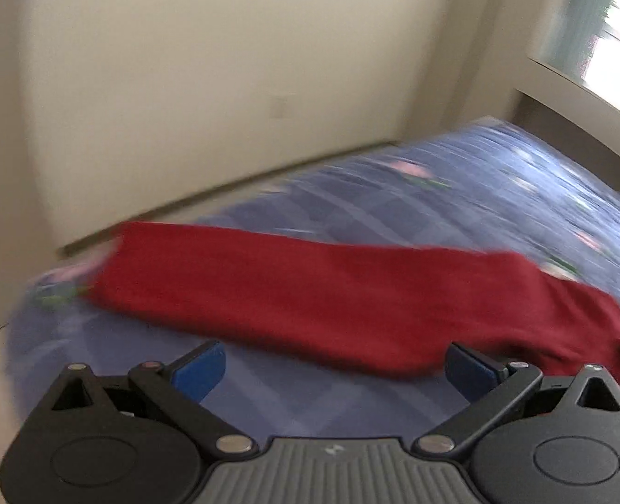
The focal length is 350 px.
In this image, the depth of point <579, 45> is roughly 126 centimeters.
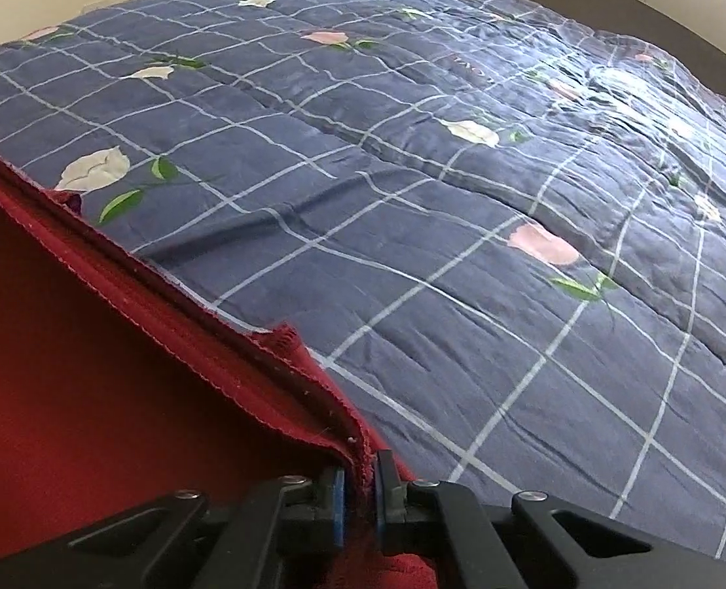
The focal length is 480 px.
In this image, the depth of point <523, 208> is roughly 31 centimeters.
